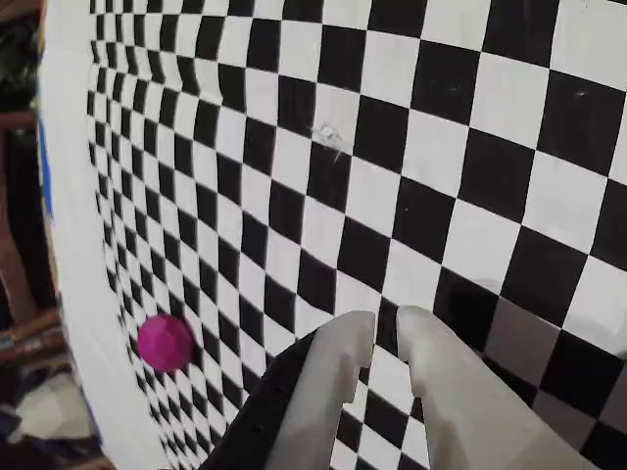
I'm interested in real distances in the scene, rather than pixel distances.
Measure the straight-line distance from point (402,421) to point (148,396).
Around 29.6 centimeters
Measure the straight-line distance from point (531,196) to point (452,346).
Around 4.6 centimeters
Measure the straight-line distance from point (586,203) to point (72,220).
Around 47.0 centimeters
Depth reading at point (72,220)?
Around 45.4 centimeters
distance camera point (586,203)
Around 11.6 centimeters
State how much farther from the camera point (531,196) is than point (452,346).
Around 2.4 centimeters
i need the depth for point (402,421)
Around 18.1 centimeters
